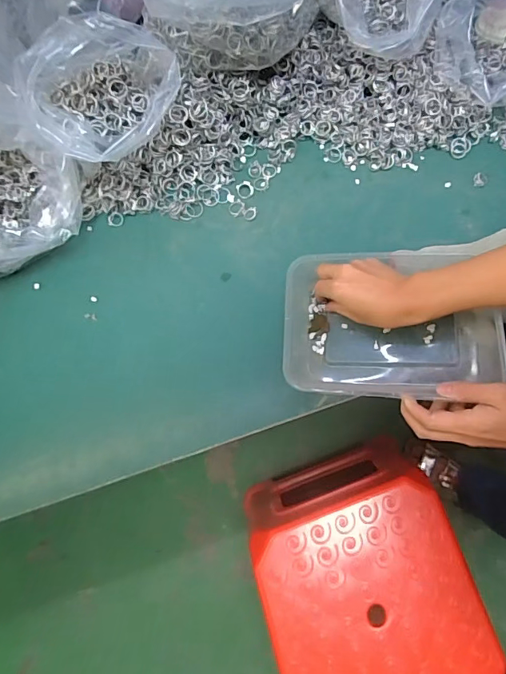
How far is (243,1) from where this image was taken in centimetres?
41.5

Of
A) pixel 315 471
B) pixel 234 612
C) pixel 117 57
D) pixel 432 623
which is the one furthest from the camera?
pixel 234 612

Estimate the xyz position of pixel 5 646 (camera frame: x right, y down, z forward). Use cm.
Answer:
(-50.1, 62.0, 117.2)

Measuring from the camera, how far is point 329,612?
686mm

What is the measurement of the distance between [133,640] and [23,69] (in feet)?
3.777

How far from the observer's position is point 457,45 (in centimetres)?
51.4

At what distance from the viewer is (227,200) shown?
22.95 inches

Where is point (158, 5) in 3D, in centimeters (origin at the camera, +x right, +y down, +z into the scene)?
(-9.5, -33.9, 42.1)

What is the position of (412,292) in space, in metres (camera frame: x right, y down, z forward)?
(0.155, -0.047, 0.418)

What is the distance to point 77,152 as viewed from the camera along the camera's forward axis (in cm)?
46.8

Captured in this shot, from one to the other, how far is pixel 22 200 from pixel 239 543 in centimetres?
91.1

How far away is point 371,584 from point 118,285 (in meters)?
0.531

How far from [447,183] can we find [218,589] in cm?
101.9

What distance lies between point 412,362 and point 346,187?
0.246 meters

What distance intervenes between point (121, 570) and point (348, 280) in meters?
1.002

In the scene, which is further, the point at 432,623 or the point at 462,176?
the point at 432,623

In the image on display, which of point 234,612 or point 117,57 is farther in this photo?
point 234,612

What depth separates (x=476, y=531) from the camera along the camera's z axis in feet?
3.647

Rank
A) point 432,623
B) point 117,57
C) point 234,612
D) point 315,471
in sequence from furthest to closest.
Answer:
1. point 234,612
2. point 315,471
3. point 432,623
4. point 117,57

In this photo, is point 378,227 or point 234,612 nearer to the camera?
point 378,227

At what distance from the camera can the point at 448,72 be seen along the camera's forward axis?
1.737 ft

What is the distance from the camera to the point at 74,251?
593 millimetres

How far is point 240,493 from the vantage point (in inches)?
46.44
